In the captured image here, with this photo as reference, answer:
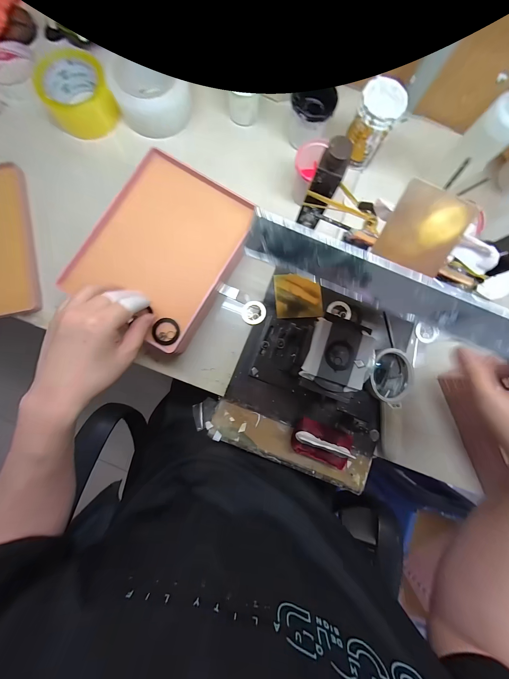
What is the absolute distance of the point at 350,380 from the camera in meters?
0.304

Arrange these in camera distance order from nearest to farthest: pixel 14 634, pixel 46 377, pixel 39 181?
pixel 14 634
pixel 46 377
pixel 39 181

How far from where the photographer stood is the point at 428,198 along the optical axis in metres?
0.220

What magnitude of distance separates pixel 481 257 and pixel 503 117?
209 mm

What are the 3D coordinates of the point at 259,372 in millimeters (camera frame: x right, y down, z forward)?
(8, 51, 368)

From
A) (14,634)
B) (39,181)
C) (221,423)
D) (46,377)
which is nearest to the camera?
(14,634)

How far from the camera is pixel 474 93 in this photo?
0.391 metres

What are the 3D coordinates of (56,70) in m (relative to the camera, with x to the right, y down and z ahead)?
(-0.299, -0.406, 0.361)

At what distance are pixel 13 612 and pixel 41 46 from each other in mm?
773

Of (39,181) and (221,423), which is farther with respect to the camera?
(39,181)

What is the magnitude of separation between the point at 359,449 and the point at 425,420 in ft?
0.376

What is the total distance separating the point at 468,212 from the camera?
0.717ft

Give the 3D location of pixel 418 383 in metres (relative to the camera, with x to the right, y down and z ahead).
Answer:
(0.261, 0.071, 0.382)

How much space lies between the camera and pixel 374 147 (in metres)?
0.380

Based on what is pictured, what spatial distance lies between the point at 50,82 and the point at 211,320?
0.443 m

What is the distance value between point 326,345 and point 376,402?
0.496 feet

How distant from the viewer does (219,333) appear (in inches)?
15.06

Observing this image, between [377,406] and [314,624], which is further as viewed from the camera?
[377,406]

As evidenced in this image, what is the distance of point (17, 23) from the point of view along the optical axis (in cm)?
40.5

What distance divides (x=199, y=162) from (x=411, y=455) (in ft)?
2.024

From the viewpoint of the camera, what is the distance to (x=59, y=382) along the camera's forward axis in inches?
8.69

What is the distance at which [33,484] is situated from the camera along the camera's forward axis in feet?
0.798

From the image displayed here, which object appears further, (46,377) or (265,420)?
(265,420)
